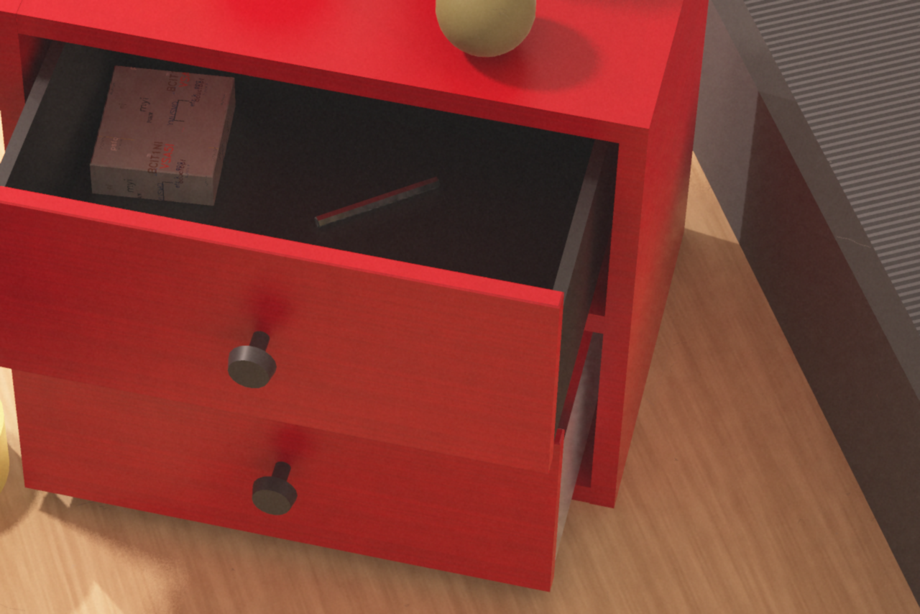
1. Verify: width of the box seen at (163, 135) > 0.15 m?
No.
2. what is distance of the box seen at (163, 135) to the camera
Tell me briefly.
The camera is separated from the box seen at (163, 135) by 2.2 m.
